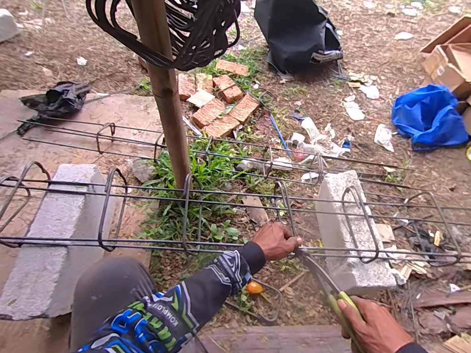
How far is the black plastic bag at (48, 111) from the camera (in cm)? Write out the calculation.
Opposite edges: (16, 130), (83, 104)
Real size ≈ 30.8 cm
Apparent size = √((83 − 16)² + (130 − 104)²) = 72 px
Focal length ≈ 230 px
Depth = focal length × real size ÷ apparent size = 230 × 30.8 ÷ 72 = 98.4 cm
